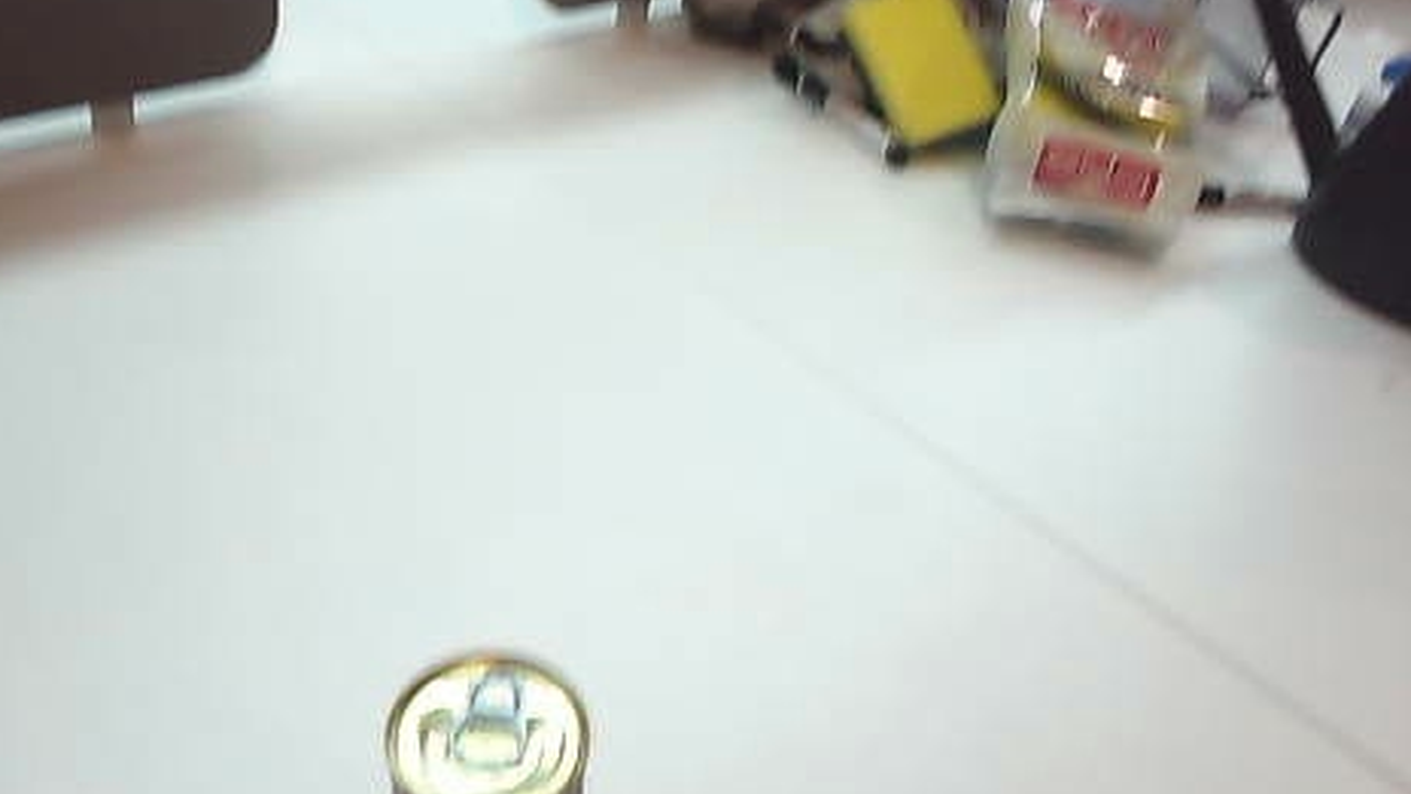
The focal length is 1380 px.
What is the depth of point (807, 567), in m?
0.582
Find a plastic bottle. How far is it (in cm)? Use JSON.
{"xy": [1102, 31], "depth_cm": 85.7}
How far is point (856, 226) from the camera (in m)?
0.822
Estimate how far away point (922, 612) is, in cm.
57.1
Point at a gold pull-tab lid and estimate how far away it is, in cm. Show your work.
Position in the image: (491, 731)
Opposite edges: (387, 740), (585, 740)
Span in pixels = 585 - 387 = 198 px
Actual span: about 5.2 cm
Distance from the camera = focal length * actual span / span in pixels = 1380 * 5.2 / 198 = 36.2 cm
